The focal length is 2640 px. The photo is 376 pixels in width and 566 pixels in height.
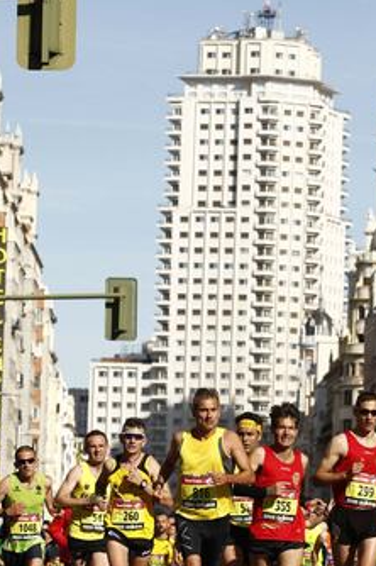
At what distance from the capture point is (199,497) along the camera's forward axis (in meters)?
19.1

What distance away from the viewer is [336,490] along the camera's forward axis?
19739 mm

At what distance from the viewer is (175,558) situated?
2788cm

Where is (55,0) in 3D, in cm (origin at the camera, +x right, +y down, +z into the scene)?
(-93, -198, 1869)

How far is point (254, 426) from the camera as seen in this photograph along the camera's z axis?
72.4ft

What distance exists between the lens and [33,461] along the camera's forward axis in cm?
2336

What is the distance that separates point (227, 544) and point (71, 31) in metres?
4.43

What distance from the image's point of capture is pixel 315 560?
28.0 metres

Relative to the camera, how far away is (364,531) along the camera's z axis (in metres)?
19.5

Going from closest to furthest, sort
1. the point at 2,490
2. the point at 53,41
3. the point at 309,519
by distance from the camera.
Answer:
1. the point at 53,41
2. the point at 2,490
3. the point at 309,519

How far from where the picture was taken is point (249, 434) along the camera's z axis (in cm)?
2189

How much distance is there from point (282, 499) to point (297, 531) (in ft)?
0.92

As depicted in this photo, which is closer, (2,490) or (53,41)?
(53,41)

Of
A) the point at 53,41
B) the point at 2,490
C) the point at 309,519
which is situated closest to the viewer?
the point at 53,41

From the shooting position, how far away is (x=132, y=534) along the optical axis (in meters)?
20.9

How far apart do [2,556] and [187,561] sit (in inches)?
209

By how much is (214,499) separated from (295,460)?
3.51ft

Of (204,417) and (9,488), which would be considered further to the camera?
(9,488)

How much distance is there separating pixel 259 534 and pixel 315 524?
6536mm

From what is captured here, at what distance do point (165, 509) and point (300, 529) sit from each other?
236 inches

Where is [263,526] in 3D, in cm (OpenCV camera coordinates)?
(56, 182, 1971)

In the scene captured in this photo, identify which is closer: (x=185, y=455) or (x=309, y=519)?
(x=185, y=455)

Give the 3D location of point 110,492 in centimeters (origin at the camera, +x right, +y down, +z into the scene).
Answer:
(-61, 166, 2091)
